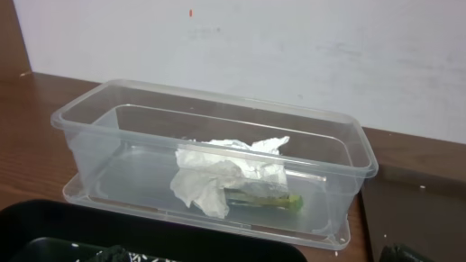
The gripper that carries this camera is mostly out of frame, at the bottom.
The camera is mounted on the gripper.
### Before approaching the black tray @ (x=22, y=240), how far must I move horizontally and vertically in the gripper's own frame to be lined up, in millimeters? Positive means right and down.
[-219, 120]

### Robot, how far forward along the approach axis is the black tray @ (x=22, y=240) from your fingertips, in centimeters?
14

